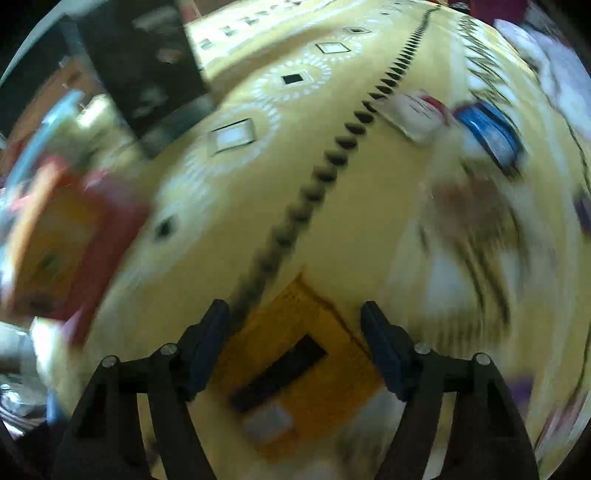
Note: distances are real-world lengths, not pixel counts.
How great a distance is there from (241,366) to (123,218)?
16.9 cm

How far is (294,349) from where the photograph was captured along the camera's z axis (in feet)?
0.37

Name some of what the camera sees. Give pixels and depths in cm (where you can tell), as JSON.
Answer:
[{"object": "blue packet", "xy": [491, 137]}, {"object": "orange snack packet", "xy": [296, 355], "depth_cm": 11.2}, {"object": "yellow patterned bedspread", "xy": [332, 207], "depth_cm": 13.9}, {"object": "white-and-red packet", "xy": [417, 111], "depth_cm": 15.6}]

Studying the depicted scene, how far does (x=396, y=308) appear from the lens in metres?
0.11

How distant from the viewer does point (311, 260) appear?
12.9cm

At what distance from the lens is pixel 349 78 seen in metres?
0.18

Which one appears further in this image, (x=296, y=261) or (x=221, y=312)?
(x=296, y=261)

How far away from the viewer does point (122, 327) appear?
0.14 metres

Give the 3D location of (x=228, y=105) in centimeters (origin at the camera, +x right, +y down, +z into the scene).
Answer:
(-6.8, -14.3, 19.3)

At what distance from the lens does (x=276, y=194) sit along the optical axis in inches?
5.81

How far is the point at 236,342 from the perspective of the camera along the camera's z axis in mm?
120

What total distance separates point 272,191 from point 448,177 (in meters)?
0.13

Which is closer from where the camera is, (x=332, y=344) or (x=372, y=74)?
(x=332, y=344)

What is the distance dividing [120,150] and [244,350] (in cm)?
29.2

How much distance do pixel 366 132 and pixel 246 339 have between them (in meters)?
0.17

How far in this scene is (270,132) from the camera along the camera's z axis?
169mm

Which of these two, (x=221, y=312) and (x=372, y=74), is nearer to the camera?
(x=221, y=312)

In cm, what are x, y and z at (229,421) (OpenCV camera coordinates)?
(-3.9, 10.6, 10.2)
